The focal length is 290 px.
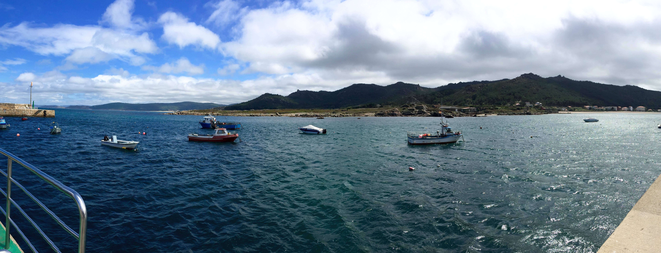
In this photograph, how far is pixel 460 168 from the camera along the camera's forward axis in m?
28.1

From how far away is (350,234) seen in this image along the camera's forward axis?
1416 cm

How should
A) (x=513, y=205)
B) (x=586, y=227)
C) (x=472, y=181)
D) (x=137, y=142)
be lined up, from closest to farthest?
(x=586, y=227), (x=513, y=205), (x=472, y=181), (x=137, y=142)

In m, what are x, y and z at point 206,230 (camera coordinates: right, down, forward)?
(-6.30, 5.26, 14.52)

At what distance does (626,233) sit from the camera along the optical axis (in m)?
8.77

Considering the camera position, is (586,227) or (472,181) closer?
(586,227)

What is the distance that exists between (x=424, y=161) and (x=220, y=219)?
22.9 meters

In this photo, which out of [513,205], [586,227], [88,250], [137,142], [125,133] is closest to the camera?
[88,250]

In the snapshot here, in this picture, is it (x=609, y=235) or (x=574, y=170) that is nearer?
(x=609, y=235)

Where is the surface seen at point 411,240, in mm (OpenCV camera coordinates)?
(3836, 5415, 13555)

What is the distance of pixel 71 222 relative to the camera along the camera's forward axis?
49.1ft

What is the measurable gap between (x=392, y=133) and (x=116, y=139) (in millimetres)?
51830

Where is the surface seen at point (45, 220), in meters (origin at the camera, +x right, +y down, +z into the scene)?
(-15.17, 4.97, 15.20)

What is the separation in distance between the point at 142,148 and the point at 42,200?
81.7 feet

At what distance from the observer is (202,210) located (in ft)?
55.4

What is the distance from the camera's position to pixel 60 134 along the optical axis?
175 feet

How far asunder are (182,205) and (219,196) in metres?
2.39

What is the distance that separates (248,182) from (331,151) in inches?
736

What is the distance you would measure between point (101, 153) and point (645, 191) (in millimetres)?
49677

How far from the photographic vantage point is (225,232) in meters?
14.3

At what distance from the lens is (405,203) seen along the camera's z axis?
711 inches

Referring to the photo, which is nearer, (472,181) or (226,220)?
(226,220)

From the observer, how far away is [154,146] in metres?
42.9
